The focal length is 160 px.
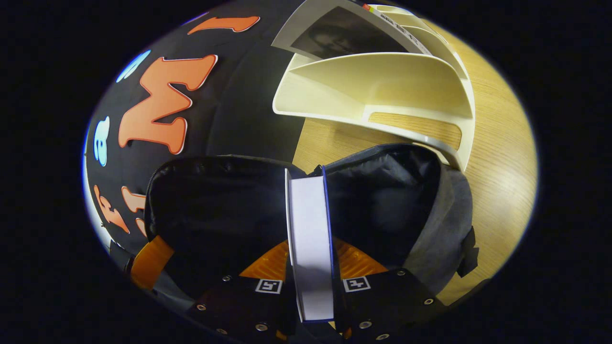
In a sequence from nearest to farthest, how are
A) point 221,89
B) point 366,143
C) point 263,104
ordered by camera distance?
1. point 366,143
2. point 221,89
3. point 263,104

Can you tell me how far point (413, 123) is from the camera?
0.18m

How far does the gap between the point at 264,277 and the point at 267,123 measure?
1.623 ft

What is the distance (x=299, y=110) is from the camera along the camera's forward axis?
0.21 meters

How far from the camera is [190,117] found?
0.33m

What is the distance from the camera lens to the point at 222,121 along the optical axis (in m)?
0.39

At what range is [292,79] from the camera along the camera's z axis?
0.645 ft

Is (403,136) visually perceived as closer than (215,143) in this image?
Yes

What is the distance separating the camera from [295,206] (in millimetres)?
126

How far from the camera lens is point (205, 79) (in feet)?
0.95

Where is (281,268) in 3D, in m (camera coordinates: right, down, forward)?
(-0.018, 0.074, 0.088)

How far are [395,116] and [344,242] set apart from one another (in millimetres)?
235

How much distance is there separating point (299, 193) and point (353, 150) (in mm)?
218

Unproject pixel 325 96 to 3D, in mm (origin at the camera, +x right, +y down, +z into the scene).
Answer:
(31, -155, 227)

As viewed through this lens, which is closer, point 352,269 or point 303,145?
point 352,269

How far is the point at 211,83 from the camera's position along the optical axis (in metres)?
0.31

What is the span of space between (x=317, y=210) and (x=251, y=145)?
17.23 inches

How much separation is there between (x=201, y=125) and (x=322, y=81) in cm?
38.2

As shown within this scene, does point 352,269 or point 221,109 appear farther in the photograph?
point 221,109

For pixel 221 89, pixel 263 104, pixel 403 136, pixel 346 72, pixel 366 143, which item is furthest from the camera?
pixel 263 104

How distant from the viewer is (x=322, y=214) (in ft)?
0.39

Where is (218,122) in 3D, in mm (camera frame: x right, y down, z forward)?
(-275, -189, 385)

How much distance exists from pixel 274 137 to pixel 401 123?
0.41 metres
